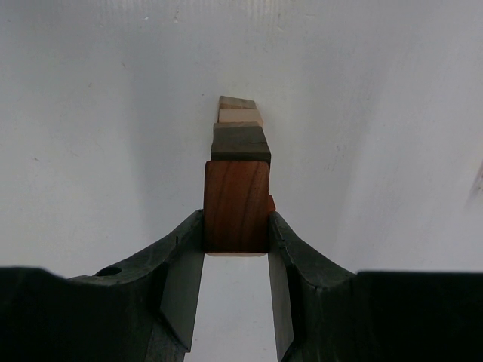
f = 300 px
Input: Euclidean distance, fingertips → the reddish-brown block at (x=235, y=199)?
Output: 1.5 cm
